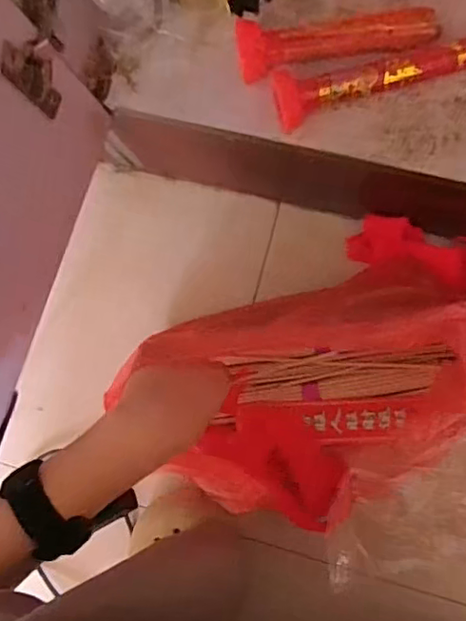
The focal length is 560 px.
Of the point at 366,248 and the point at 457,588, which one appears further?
the point at 366,248

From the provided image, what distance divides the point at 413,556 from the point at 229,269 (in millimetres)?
337

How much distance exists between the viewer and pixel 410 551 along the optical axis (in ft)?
1.514

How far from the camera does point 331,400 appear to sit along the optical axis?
52.3 cm

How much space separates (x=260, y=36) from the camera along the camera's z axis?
440mm

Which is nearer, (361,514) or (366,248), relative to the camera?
(361,514)

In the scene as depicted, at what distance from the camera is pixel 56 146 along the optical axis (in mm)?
449

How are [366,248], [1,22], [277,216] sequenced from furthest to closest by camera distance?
[277,216] > [366,248] > [1,22]

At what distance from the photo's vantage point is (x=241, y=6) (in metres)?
0.476

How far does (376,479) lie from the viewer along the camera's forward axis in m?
0.487

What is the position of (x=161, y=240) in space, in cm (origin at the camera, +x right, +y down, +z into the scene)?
(-7.3, -7.0, 61.1)

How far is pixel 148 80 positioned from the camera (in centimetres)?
49.4

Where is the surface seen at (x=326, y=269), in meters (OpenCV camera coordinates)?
(0.099, -0.040, 0.587)

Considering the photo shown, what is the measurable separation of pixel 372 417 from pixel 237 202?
0.263 metres

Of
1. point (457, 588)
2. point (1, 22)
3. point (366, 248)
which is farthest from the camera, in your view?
point (366, 248)

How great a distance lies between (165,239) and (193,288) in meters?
0.058

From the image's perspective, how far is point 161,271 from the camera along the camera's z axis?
61.0cm

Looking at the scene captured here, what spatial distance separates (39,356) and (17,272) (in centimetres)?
17.9

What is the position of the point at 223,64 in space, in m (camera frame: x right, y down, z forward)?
(-0.004, -0.191, 0.479)

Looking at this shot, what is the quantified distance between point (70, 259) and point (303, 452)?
0.312m

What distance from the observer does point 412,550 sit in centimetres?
46.1

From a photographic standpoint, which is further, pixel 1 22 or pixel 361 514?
pixel 361 514

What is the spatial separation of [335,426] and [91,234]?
32.0 centimetres
